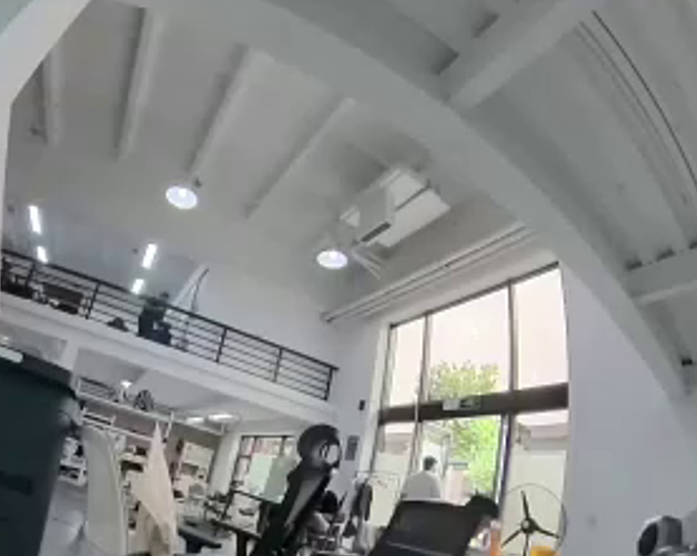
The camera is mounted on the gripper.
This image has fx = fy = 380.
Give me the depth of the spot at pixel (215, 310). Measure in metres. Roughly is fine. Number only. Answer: 6.3
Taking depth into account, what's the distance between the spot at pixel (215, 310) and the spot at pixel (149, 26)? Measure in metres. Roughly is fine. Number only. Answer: 4.4
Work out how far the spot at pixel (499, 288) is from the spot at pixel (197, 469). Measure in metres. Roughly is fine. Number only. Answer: 5.4
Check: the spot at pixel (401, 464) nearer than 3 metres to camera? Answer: no
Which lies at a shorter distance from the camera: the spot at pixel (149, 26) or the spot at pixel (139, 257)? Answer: spot at pixel (149, 26)
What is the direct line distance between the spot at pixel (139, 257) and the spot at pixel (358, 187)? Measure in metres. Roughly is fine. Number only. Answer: 3.7
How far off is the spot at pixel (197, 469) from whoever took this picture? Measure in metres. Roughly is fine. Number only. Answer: 5.3
